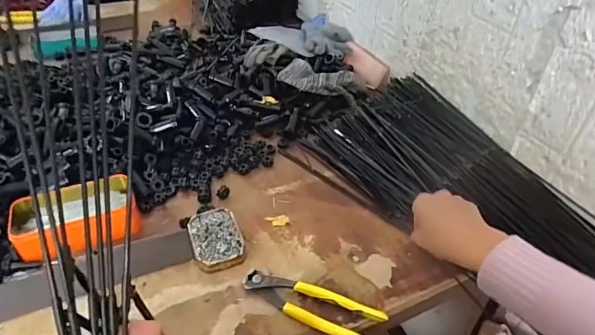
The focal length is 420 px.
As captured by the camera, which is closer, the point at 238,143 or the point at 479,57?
the point at 479,57

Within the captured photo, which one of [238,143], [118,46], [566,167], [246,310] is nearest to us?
[246,310]

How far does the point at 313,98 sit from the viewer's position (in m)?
0.78

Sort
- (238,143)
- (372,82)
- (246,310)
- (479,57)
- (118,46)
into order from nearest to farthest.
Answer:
(246,310) < (479,57) < (238,143) < (372,82) < (118,46)

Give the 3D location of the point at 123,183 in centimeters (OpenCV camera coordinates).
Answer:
(-23.6, 2.2, 57.5)

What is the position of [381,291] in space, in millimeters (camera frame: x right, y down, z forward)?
(99, 146, 489)

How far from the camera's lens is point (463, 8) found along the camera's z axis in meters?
0.61

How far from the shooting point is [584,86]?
48.6 centimetres

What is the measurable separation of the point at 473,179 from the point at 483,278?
0.22m

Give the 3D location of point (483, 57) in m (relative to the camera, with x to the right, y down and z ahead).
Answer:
(0.267, -0.158, 0.604)

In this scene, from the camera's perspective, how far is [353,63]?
863 millimetres

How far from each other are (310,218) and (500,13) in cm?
37.5

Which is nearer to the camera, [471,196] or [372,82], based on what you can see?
[471,196]

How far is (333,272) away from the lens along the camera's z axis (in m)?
0.51

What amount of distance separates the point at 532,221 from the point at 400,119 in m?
0.25

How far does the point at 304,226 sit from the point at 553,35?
1.268ft

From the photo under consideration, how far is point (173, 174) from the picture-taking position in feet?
2.05

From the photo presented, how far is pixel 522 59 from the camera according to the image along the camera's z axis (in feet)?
1.80

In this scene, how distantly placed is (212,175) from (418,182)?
0.30 meters

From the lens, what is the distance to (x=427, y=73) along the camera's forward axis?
712 millimetres

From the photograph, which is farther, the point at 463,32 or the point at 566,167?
the point at 463,32

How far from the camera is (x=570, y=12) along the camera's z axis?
47.8 cm

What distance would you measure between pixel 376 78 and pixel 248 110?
253 millimetres
